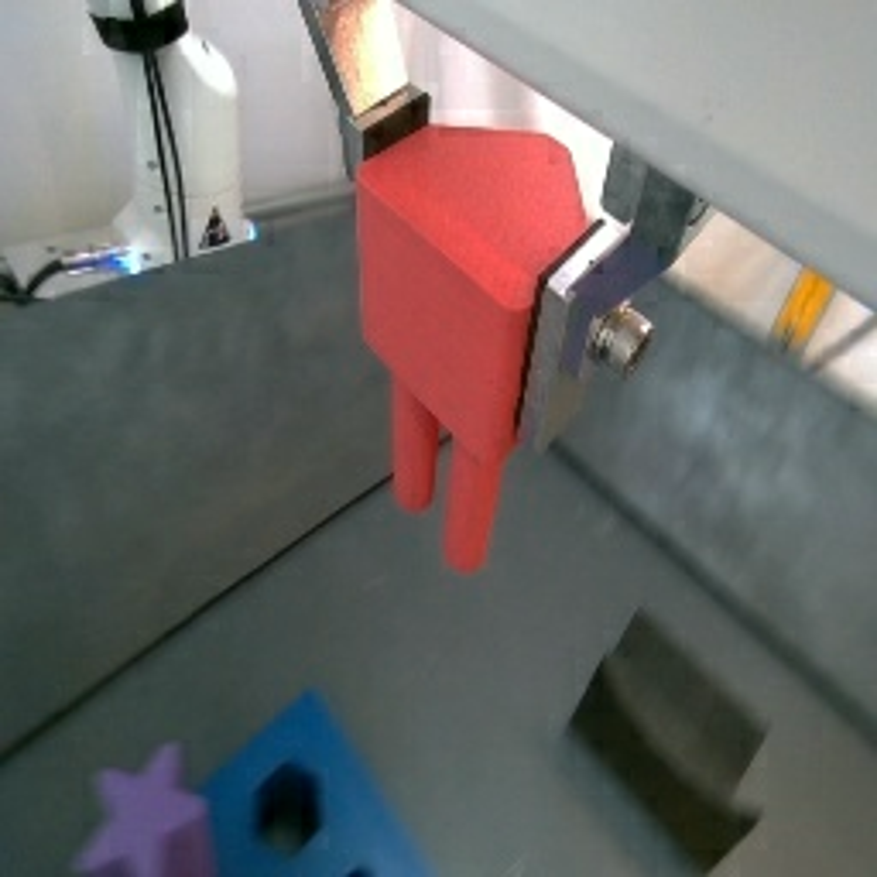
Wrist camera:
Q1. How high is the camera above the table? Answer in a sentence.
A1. The camera is 38.7 centimeters above the table.

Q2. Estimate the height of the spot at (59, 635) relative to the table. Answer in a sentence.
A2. Relative to the table, the height of the spot at (59, 635) is 3.5 centimeters.

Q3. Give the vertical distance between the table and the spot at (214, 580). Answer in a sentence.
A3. Measured up from the table, the spot at (214, 580) is at 1.5 centimeters.

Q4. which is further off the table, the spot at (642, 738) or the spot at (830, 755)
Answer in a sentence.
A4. The one that's higher is the spot at (642, 738).

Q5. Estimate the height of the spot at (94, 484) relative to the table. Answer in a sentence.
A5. The spot at (94, 484) is 8.6 centimeters above the table.

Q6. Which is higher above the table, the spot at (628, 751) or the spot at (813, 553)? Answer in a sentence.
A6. The one that's higher is the spot at (813, 553).

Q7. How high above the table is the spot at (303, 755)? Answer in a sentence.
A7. Relative to the table, the height of the spot at (303, 755) is 4.9 centimeters.

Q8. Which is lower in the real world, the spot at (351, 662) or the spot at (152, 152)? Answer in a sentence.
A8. The one that's lower is the spot at (351, 662).

